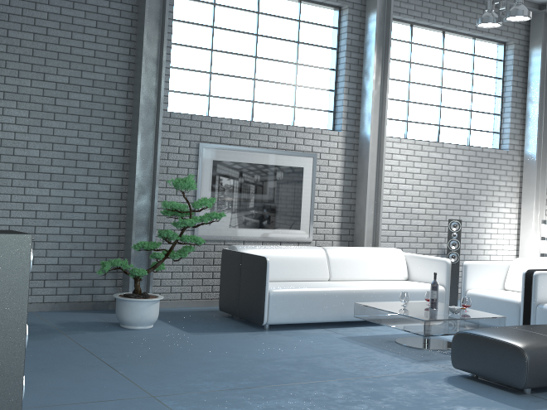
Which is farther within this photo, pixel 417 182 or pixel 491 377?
pixel 417 182

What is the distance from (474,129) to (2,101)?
617 cm

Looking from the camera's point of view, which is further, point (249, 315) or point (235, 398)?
point (249, 315)

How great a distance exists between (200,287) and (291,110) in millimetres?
2309

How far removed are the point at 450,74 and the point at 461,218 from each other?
1.89m

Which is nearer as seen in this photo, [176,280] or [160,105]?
[160,105]

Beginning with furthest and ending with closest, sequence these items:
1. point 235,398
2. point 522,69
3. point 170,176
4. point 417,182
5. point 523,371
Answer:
point 522,69 > point 417,182 > point 170,176 > point 523,371 > point 235,398

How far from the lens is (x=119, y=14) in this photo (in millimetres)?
7150

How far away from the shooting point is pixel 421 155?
925cm

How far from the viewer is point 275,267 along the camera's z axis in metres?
7.25

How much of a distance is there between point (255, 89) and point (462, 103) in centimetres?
318

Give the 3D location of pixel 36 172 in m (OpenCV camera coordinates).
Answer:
(-2.22, -0.30, 6.79)

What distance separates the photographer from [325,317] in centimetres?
687

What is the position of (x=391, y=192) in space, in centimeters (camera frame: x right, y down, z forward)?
(144, -15, 903)

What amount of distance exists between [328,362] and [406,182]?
4133 mm

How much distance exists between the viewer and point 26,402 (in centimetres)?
399

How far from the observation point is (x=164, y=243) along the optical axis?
749 centimetres

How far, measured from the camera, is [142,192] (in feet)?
23.4

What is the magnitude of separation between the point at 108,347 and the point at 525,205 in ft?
21.5

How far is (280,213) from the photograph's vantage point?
26.9 feet

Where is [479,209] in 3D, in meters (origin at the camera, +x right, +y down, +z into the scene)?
(2.71, 0.06, 9.80)

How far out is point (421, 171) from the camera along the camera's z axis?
9.26 metres

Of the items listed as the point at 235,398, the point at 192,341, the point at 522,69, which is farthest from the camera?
the point at 522,69
